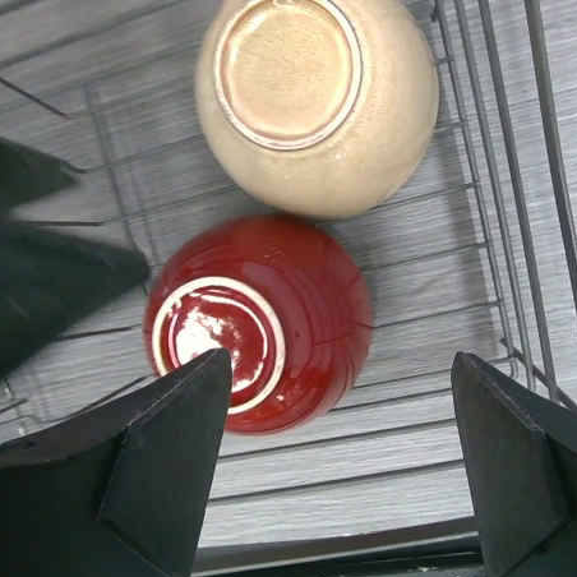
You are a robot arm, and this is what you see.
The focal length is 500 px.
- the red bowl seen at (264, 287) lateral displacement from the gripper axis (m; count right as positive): -0.032
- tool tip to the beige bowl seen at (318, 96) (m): 0.107
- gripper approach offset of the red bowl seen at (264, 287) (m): 0.057
